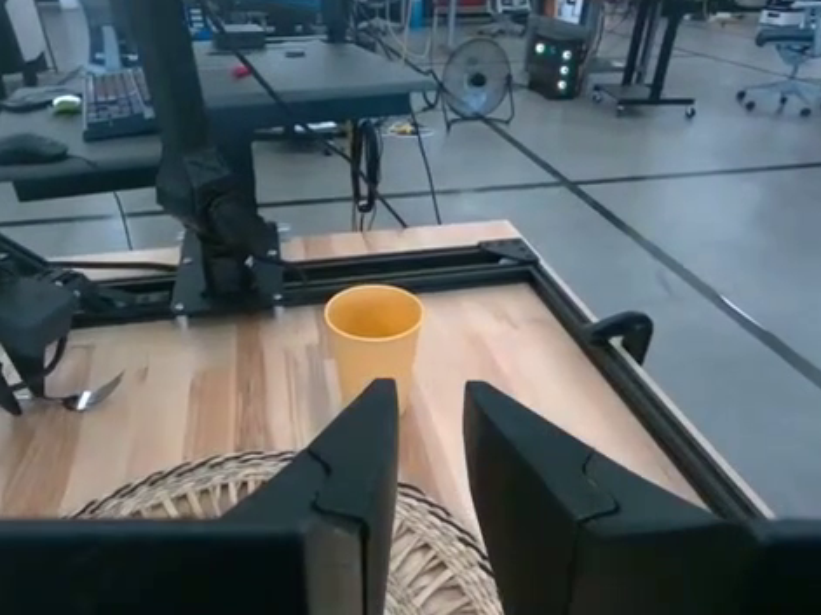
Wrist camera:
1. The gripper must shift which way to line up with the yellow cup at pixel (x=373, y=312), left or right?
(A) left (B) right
(A)
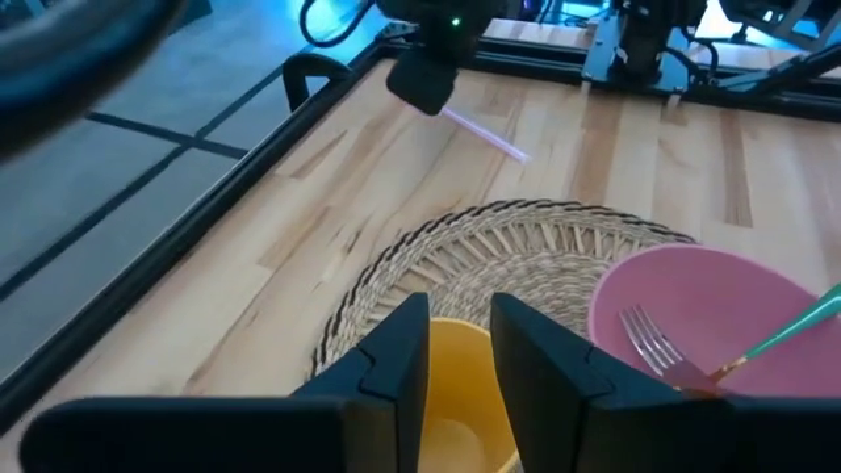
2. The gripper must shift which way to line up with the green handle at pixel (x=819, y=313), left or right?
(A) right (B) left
(A)
